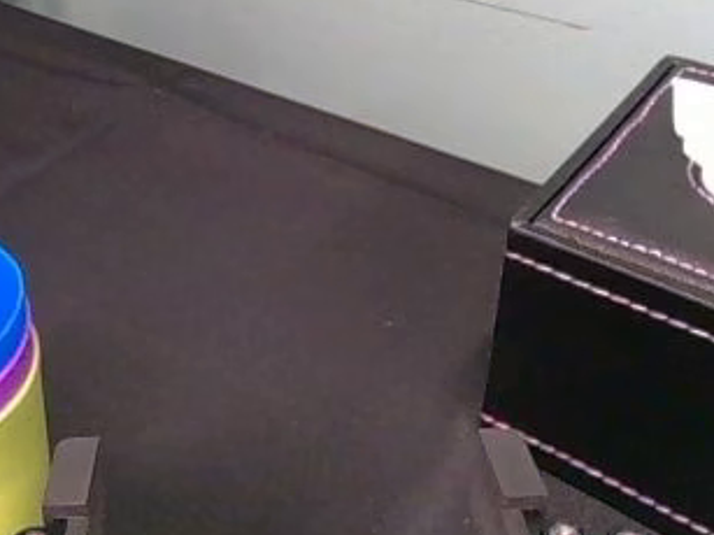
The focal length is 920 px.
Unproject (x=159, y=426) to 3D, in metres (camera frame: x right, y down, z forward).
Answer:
(-0.072, 0.058, 0.334)

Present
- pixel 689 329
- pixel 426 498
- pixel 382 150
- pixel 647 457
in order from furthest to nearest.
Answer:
pixel 382 150 → pixel 426 498 → pixel 647 457 → pixel 689 329

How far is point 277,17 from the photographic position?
83.0cm

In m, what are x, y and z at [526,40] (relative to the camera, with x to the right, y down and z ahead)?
(0.127, -0.172, 0.702)

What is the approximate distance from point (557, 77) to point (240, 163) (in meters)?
0.335

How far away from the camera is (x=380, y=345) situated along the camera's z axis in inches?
14.47

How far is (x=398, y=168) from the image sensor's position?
456 millimetres

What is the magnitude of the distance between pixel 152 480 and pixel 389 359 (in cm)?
10.2

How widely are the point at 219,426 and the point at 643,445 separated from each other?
0.141 metres

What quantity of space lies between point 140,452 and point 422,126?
53.6 centimetres

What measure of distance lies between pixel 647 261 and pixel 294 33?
2.038 feet

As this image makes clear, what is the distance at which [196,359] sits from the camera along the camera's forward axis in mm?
359

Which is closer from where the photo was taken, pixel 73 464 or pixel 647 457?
pixel 73 464

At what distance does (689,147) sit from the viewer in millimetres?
286

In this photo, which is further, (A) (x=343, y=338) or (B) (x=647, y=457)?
(A) (x=343, y=338)

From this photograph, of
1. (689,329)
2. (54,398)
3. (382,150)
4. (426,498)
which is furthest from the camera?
(382,150)

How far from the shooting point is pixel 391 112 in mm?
817

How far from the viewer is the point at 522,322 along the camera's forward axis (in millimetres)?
293

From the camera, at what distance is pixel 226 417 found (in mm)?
338

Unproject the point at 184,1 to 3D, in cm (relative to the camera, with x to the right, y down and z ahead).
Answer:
(-17.2, -26.7, 88.8)

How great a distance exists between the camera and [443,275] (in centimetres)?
39.9

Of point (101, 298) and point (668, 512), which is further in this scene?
point (101, 298)

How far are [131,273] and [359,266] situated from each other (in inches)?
3.91
